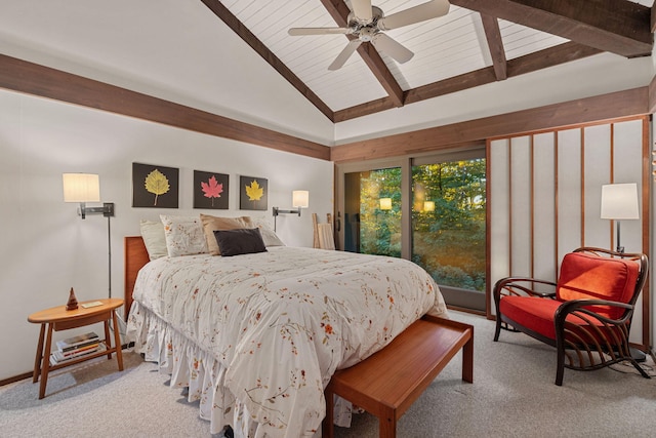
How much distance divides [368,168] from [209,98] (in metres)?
2.54

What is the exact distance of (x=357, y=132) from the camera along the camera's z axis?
484cm

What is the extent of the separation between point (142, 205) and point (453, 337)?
3.02 m

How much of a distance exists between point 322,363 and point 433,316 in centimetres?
133

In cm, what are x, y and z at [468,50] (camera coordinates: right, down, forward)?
(160, -191, 336)

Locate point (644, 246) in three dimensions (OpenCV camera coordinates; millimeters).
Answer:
(2907, 254, 2717)

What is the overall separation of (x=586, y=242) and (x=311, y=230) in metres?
3.41

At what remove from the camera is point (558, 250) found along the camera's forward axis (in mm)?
3137

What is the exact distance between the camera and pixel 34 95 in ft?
7.71

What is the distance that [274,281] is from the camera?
172 centimetres

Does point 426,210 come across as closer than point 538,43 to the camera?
No

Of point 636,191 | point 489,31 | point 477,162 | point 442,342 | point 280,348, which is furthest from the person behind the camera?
point 477,162

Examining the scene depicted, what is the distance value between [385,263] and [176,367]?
1.66m

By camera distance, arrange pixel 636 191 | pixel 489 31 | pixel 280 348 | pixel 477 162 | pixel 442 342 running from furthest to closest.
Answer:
pixel 477 162
pixel 489 31
pixel 636 191
pixel 442 342
pixel 280 348

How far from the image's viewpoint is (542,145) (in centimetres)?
321

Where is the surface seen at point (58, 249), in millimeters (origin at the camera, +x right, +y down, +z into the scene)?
(-2242, 256, 2463)

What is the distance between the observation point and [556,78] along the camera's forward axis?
3135 mm

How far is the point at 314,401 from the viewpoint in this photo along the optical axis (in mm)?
1295

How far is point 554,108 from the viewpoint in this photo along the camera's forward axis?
10.3 ft

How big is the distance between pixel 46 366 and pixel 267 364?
1.83 meters

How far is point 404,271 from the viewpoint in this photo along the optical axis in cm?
227

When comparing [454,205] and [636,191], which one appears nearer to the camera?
[636,191]

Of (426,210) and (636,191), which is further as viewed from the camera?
(426,210)
